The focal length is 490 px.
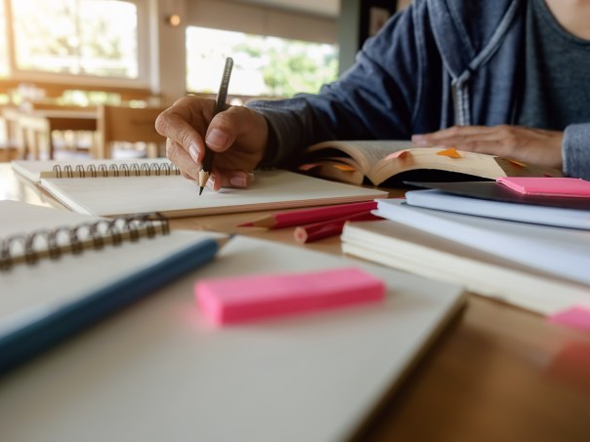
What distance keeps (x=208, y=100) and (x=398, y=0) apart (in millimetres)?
2575

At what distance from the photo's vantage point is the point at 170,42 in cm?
578

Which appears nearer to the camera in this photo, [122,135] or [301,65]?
[122,135]

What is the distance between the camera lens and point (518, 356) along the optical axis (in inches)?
8.7

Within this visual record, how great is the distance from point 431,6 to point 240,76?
6390mm

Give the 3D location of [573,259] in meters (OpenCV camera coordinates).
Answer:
(0.15, 0.02, 0.27)

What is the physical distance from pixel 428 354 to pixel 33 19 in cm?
612

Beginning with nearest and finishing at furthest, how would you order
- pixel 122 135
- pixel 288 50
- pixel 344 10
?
1. pixel 122 135
2. pixel 344 10
3. pixel 288 50

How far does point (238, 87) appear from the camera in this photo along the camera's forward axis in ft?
22.9

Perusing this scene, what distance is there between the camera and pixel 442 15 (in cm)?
91

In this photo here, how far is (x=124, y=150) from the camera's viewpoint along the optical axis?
385cm

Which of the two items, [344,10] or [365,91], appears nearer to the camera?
[365,91]

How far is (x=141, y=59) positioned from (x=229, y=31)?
132 cm

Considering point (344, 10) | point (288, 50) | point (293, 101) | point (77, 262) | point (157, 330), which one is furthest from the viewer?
point (288, 50)

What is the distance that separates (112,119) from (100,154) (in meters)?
0.60

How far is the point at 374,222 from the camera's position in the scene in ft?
1.21

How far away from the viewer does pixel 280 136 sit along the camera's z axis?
769 mm

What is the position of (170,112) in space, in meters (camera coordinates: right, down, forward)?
(-0.16, -0.14, 0.65)

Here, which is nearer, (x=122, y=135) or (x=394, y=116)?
(x=394, y=116)

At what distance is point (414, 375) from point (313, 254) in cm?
11

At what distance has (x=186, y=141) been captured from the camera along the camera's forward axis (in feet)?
1.97

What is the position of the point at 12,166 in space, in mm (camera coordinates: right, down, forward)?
(-471, -91, 820)

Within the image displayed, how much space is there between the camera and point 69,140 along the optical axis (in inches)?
190
